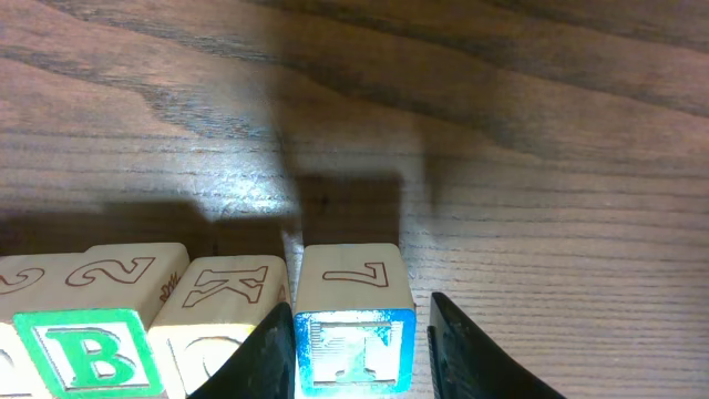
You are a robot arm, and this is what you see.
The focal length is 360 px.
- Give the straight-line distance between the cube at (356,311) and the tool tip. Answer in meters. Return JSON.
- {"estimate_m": 0.012}
